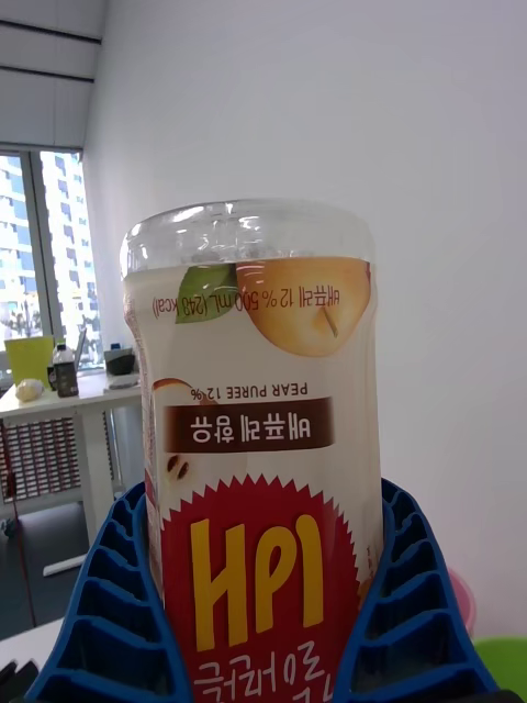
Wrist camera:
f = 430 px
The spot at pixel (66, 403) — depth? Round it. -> 4ft
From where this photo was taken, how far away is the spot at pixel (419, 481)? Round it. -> 2ft
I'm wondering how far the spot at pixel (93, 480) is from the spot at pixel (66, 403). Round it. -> 1ft
